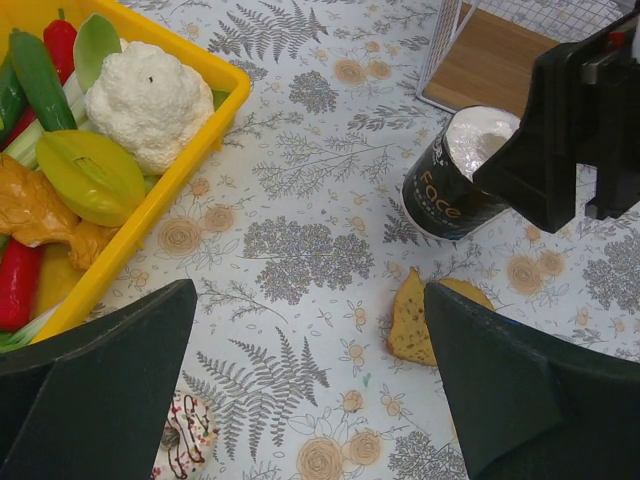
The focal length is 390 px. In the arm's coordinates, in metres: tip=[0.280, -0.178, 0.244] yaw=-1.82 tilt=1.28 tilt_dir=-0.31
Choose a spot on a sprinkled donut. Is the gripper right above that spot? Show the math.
Sprinkled donut: at (190, 434)
Spot straight below the gripper: (257, 357)
Offset right in the picture ≈ -0.049 m
Offset up in the picture ≈ -0.060 m
Picture right, in the arm's axes = (cos(yaw), sin(yaw)) = (cos(-1.82), sin(-1.82)) = (-0.247, -0.969)
Picture up, in the arm's axes = (-sin(yaw), cos(yaw)) = (0.969, -0.247)
Move = offset right × picture right + offset up × picture up = -0.049 × (-0.247, -0.969) + (-0.060) × (0.969, -0.247) = (-0.046, 0.062) m
Goal = tip + move = (0.280, -0.178) + (-0.046, 0.062) = (0.234, -0.116) m
Length of the move = √((-0.046)² + 0.062²) = 0.077 m
Lined up (within 0.02 m)? 0.077 ≥ 0.02, so no
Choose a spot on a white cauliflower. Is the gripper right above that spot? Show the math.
White cauliflower: at (150, 102)
Spot straight below the gripper: (257, 357)
Offset right in the picture ≈ -0.107 m
Offset up in the picture ≈ 0.188 m
Picture right, in the arm's axes = (cos(yaw), sin(yaw)) = (cos(-1.82), sin(-1.82)) = (-0.247, -0.969)
Picture up, in the arm's axes = (-sin(yaw), cos(yaw)) = (0.969, -0.247)
Move = offset right × picture right + offset up × picture up = -0.107 × (-0.247, -0.969) + 0.188 × (0.969, -0.247) = (0.209, 0.057) m
Goal = tip + move = (0.280, -0.178) + (0.209, 0.057) = (0.489, -0.121) m
Length of the move = √(0.209² + 0.057²) = 0.217 m
Lined up (within 0.02 m)? 0.217 ≥ 0.02, so no
